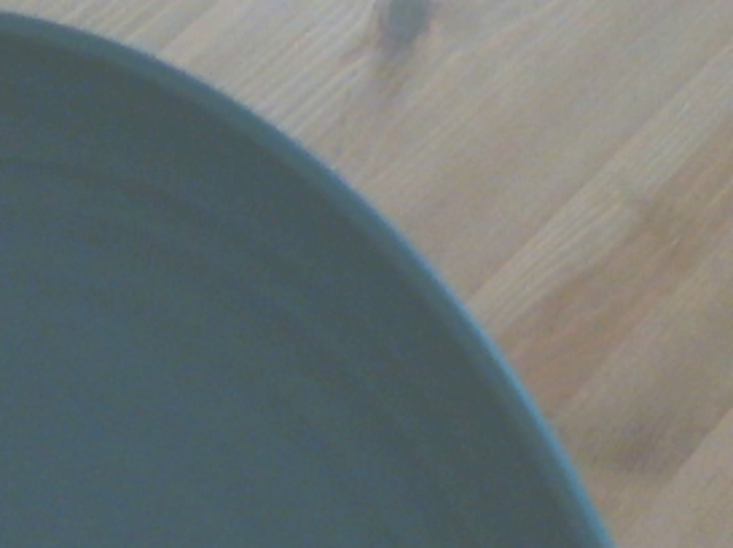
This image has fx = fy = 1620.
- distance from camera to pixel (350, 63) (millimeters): 410
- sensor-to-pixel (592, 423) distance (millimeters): 472
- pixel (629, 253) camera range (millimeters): 476
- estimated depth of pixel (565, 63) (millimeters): 455
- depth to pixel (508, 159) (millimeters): 445
